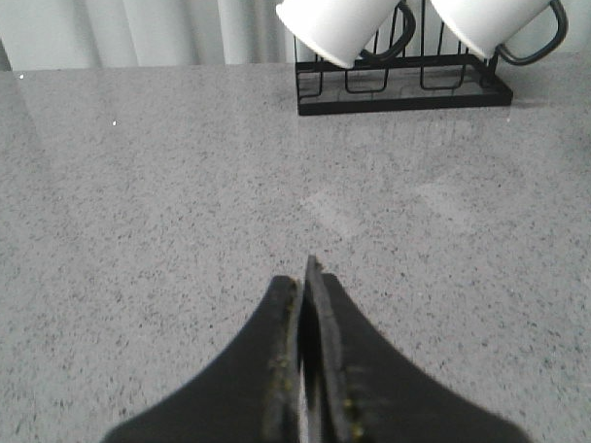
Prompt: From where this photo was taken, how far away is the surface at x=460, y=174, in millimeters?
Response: About 408 mm.

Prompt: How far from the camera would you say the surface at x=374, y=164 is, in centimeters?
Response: About 42.5 cm.

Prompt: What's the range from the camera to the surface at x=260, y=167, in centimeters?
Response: About 42.7 cm.

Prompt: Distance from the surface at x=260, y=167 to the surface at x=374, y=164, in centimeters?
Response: About 10.2 cm.

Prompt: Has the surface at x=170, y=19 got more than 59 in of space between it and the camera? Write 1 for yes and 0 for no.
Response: 0

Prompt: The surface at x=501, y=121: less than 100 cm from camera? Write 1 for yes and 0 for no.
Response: 1

